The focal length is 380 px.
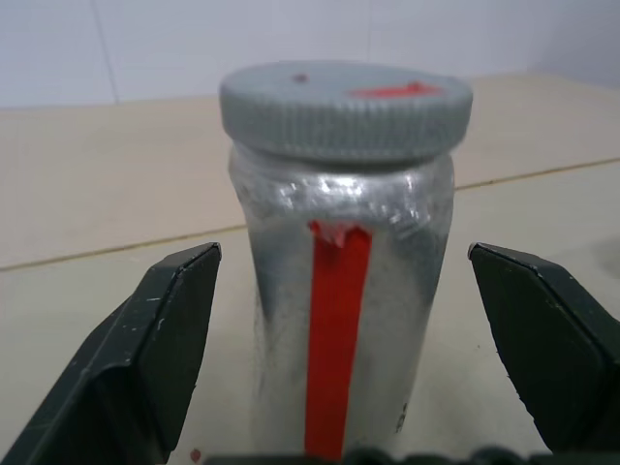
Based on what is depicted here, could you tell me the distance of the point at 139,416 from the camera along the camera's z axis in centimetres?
6.2

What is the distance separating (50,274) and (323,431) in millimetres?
176

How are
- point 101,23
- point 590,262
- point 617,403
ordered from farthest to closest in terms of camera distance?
point 101,23 → point 590,262 → point 617,403

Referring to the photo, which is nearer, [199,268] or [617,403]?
[617,403]

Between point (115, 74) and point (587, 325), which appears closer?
point (587, 325)

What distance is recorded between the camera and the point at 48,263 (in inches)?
7.98

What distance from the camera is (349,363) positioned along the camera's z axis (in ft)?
0.24

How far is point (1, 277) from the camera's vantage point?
0.628 ft

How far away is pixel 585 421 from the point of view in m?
0.06

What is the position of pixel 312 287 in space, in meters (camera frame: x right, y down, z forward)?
(0.000, 0.010, 0.068)

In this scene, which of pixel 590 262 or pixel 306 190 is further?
pixel 590 262

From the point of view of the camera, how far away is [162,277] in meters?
0.07

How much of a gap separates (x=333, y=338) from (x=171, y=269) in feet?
0.11

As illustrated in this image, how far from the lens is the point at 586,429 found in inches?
2.46

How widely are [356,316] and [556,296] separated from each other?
3.7cm

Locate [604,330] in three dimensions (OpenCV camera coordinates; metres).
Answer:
(0.048, 0.016, 0.062)

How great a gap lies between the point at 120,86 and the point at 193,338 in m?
0.52

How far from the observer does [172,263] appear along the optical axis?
0.08 metres

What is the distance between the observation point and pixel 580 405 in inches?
2.48

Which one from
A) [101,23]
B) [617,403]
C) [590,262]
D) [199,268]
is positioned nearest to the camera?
[617,403]

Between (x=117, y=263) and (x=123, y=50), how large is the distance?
0.40m

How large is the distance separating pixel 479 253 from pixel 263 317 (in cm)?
5.6

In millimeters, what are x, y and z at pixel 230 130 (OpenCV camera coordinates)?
(-14, -18, 67)
